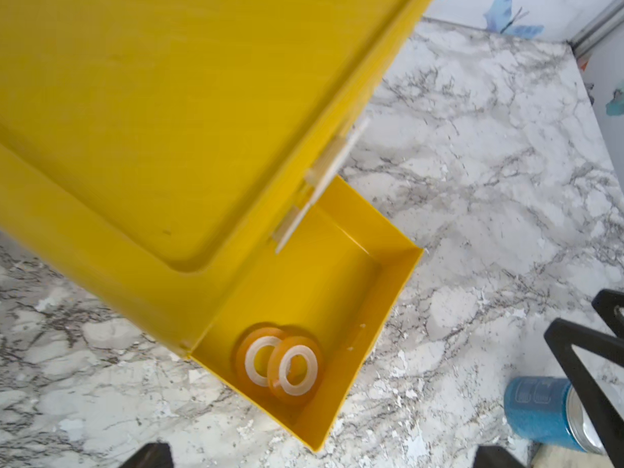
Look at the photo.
> From where the camera stands, is the spot at (593, 291) or the spot at (271, 224) closer?
The spot at (271, 224).
> Tell me by how much the spot at (583, 28) is farther from the camera than the spot at (175, 221). In centimeters, please. A rough figure will do.
53 cm.
> What's the spatial distance between the spot at (271, 224) and the spot at (22, 45)? In centimeters, please. A rough figure will do.
8 cm.
